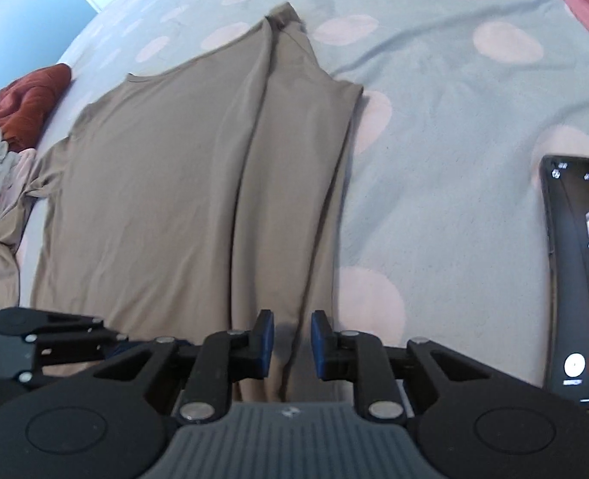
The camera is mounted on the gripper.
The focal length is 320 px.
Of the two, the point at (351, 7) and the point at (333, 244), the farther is the point at (351, 7).
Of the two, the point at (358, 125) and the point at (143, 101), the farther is the point at (143, 101).
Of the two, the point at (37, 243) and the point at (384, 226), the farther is the point at (37, 243).
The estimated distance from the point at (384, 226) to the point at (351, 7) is 279 mm.
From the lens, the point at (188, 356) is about 86 mm away.
